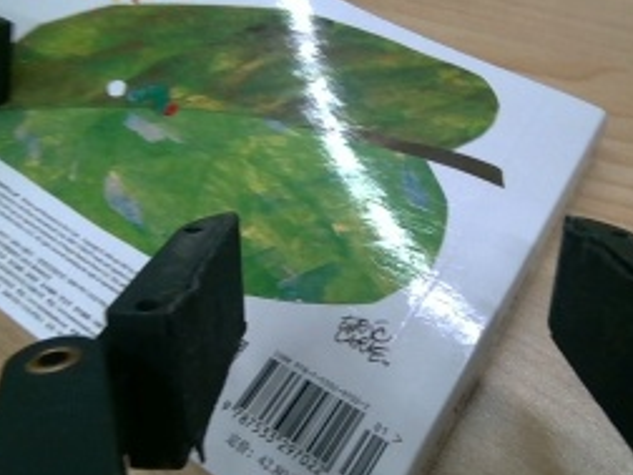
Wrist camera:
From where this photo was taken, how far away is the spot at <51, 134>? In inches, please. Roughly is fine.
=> The spot at <51, 134> sits about 6 inches away.
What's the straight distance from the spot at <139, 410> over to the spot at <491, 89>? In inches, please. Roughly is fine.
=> The distance is about 5 inches.
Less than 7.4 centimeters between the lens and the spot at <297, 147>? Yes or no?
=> No
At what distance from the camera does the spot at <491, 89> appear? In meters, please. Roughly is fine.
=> The camera is 0.15 meters from the spot at <491, 89>.
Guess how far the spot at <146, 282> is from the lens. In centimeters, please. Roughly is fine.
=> Its depth is about 8 centimeters.
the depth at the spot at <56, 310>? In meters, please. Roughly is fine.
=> Close to 0.12 meters.
